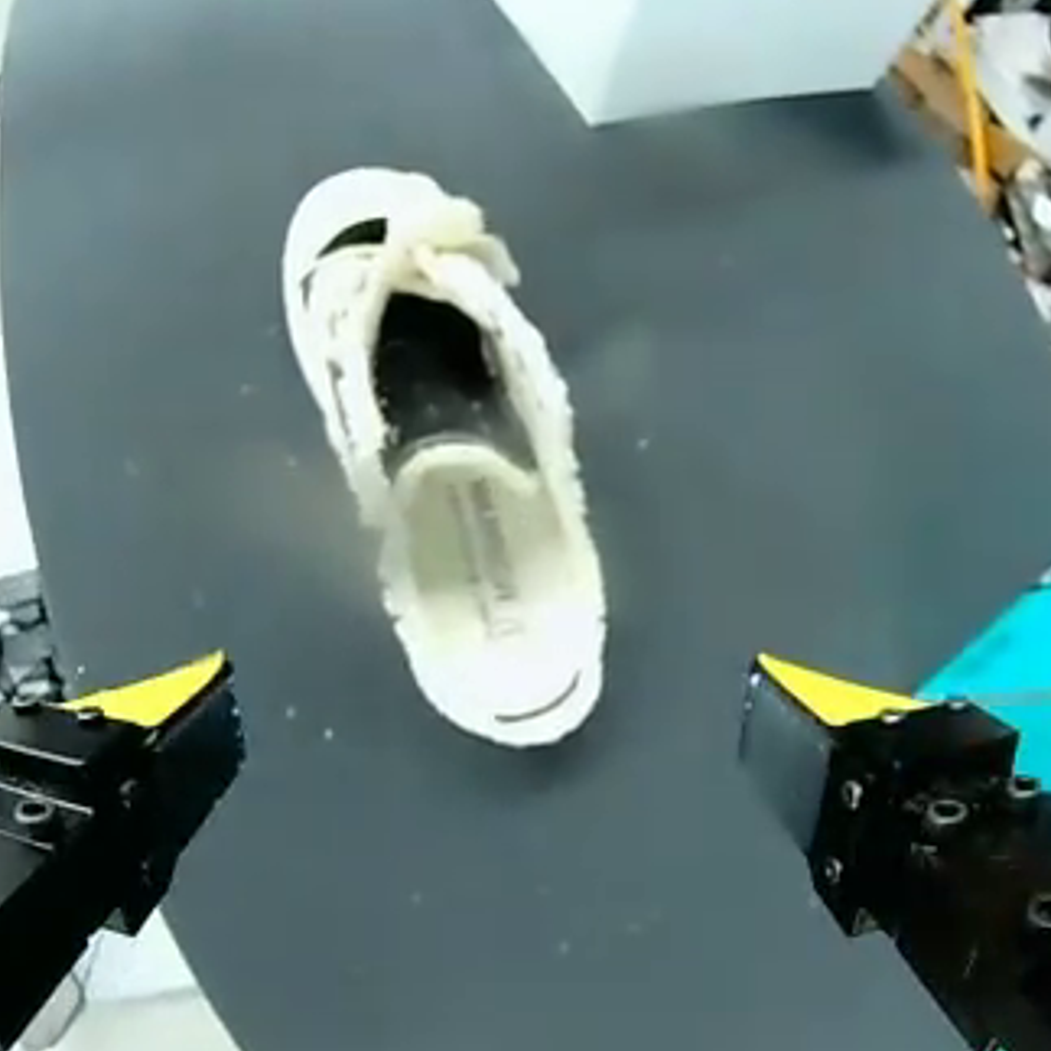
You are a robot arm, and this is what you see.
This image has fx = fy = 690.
**Width of the shoe at (440, 392) please. Reply in plain English.**
7.6 centimetres, roughly.

**Which is nearer in depth, the white shoebox at (766, 24) or the shoe at (440, 392)? Reply in plain English.**
The shoe is in front.

